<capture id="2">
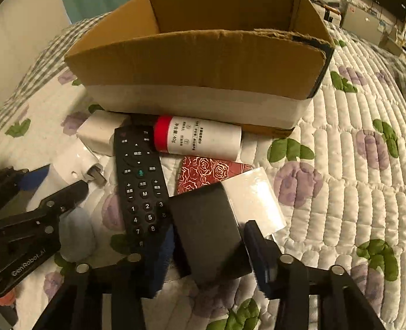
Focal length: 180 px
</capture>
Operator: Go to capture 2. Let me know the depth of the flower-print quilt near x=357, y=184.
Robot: 0.117 m
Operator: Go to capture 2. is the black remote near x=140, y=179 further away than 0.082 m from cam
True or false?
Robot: true
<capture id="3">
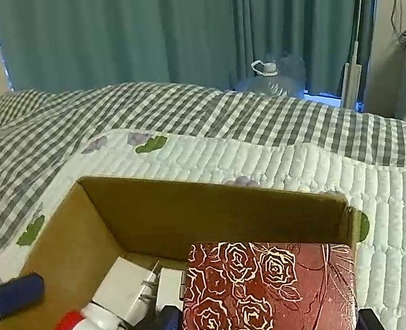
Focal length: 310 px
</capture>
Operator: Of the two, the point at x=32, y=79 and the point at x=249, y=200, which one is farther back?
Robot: the point at x=32, y=79
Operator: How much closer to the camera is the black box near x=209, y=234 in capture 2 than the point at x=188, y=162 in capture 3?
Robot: 0.284 m
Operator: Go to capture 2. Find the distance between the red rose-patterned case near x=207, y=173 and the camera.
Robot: 0.159 m
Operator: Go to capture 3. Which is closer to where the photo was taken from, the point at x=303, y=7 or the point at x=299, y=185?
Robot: the point at x=299, y=185
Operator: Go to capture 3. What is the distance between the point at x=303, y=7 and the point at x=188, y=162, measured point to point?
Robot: 1.867 m
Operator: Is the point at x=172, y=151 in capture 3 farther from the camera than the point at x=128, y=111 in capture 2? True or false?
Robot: true
